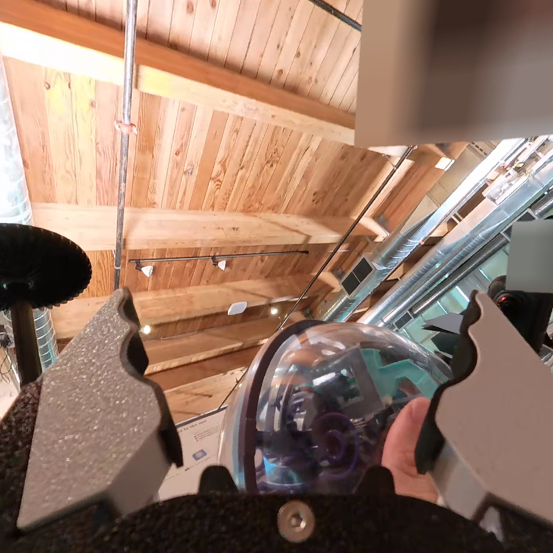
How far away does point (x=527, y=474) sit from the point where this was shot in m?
0.053
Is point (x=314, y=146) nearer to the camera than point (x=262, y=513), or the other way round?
point (x=262, y=513)
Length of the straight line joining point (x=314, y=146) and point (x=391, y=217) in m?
2.065
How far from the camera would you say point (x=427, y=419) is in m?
0.066
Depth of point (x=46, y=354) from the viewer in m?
2.692
